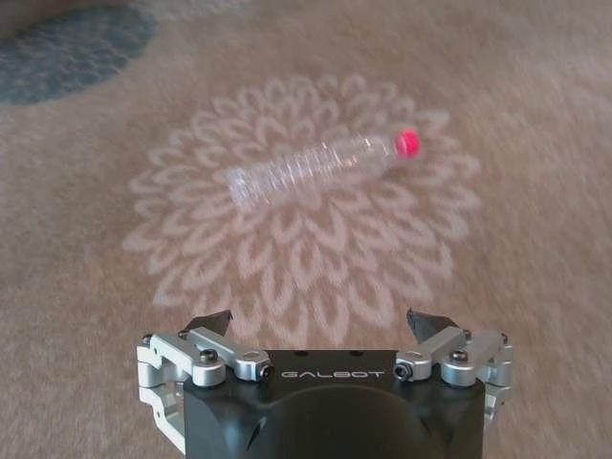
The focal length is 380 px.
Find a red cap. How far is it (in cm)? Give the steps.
Position in the image: (406, 142)
Edges: (407, 130), (407, 158)
Size in the image = 158 − 130 = 28 px
True size ≈ 3.3 cm
Distance from the camera = focal length × true size ÷ size in the image = 380 × 3.3 ÷ 28 = 44.8 cm
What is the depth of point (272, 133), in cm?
54.7
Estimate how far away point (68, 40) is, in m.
0.79
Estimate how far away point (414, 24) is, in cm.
67.0
